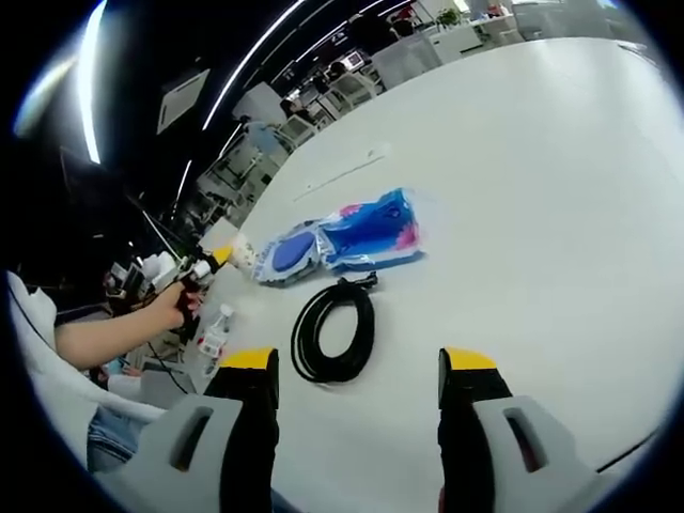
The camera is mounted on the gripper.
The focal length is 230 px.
Along the optical axis, the small bottle at [213, 331] lies beyond the spot at pixel [537, 231] by 22.8 cm.
From the viewpoint of this photo, the coil at [333, 329] is 23.8 cm away.
Of the cup at [244, 252] and the spot at pixel [460, 140], nearest the camera position is the spot at pixel [460, 140].
The distance from the camera to the spot at pixel [370, 87] minus the distance to the spot at pixel [456, 333] comes out to 201.2 cm.
Seen from the camera, the packet at [342, 236] lies at a depth of 28.6 cm.
From the lens, the spot at pixel [286, 335] is about 28.4 cm away.
